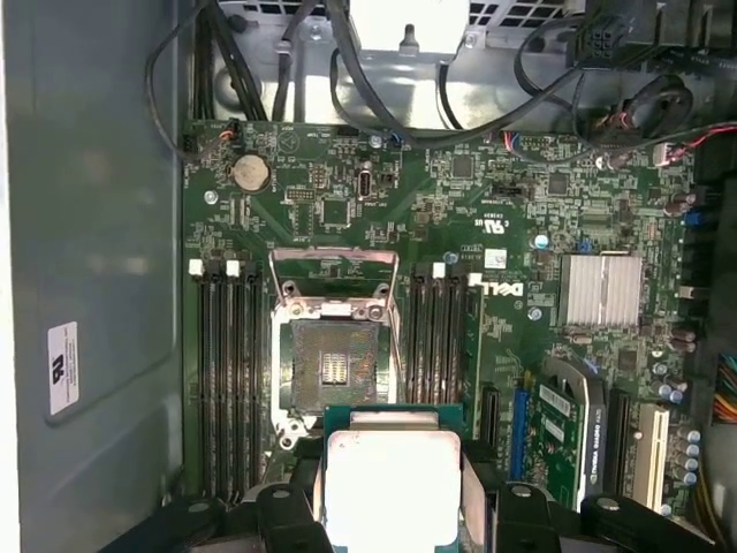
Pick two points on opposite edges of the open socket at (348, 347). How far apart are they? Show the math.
Actual size ≈ 7.6 cm
Edges: (271, 348), (397, 347)
Size in pixels = sqrt((397 - 271)^2 + (348 - 347)^2) = 126 px
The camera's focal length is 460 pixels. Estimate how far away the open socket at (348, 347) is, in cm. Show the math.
Depth = focal length * actual size / size in pixels = 460 * 7.6 / 126 = 27.7 cm
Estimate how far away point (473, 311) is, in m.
0.254
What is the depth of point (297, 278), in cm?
27.3
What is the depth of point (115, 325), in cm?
19.8
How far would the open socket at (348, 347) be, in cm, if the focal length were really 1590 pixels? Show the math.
Depth = focal length * actual size / size in pixels = 1590 * 7.6 / 126 = 95.9 cm
